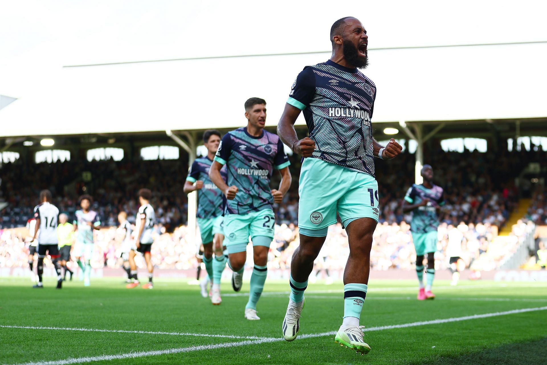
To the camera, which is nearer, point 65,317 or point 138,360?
point 138,360

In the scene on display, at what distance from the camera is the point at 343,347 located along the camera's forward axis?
5.34 metres

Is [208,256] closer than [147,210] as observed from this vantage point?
Yes

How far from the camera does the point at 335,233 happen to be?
81.7 ft

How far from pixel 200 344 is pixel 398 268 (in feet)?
62.7

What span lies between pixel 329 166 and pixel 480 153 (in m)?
28.0

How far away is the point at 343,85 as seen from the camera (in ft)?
16.4

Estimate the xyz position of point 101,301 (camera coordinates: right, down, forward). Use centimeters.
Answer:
(-265, 183, 1057)

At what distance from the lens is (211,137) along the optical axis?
10.2m

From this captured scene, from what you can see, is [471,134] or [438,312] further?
[471,134]

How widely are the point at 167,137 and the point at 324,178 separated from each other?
32.0 meters

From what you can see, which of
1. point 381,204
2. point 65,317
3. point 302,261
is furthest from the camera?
point 381,204

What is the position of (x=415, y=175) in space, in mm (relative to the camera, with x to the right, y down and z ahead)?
(5752, -271, 27734)

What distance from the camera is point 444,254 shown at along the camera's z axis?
23.5 metres

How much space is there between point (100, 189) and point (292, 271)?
32189mm

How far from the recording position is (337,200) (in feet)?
16.2

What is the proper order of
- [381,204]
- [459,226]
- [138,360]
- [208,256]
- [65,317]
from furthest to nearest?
[381,204]
[459,226]
[208,256]
[65,317]
[138,360]

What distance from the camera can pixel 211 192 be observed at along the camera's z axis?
1049 centimetres

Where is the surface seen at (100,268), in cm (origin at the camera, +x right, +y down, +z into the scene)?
(-655, 324, 2600)

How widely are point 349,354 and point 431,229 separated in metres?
7.69

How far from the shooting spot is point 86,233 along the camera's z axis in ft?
59.3

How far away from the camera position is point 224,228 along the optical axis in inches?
321

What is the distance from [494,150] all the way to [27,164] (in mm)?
25292
